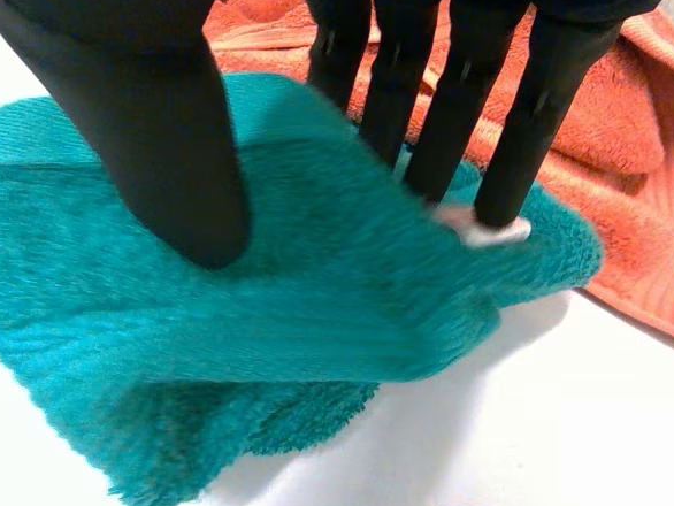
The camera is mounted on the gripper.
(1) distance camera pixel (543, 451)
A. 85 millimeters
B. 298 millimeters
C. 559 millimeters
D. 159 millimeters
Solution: D.
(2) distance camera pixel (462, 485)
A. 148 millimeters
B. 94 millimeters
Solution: A.
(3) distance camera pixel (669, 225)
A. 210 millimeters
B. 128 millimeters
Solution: A.
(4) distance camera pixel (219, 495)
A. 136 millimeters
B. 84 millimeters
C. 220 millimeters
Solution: A.
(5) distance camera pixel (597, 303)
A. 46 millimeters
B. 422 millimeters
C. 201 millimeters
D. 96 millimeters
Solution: C.
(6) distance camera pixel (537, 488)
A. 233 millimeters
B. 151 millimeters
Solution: B.
